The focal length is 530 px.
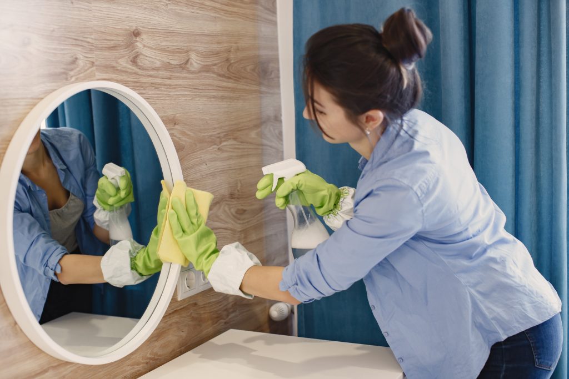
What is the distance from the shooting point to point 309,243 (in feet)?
4.37

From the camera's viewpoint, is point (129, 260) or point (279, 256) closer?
point (129, 260)

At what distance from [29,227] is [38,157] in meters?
0.13

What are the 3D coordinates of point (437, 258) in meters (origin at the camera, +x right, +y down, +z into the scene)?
(0.31, 0.14, 1.08)

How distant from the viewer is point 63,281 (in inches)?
39.9

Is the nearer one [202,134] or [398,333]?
[398,333]

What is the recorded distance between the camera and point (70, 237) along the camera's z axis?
104 cm

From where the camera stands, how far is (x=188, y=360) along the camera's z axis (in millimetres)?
1294

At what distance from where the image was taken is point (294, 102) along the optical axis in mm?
1648

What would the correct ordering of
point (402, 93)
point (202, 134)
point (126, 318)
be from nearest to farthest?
point (402, 93) → point (126, 318) → point (202, 134)

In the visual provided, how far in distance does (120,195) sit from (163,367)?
431 millimetres

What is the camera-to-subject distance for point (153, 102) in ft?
4.03

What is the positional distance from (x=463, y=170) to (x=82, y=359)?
0.84 meters

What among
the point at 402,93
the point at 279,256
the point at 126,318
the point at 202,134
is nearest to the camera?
the point at 402,93

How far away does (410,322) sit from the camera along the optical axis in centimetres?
113

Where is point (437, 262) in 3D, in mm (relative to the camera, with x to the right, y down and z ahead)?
(310, 147, 1079)

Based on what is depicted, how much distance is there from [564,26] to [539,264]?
0.60m

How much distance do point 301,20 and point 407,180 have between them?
83 cm

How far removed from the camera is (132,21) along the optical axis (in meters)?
1.17

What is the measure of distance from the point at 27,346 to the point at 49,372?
8 centimetres

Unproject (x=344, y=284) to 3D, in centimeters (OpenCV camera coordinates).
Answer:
(12, 19, 104)

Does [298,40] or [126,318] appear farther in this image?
[298,40]

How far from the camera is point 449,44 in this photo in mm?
1407
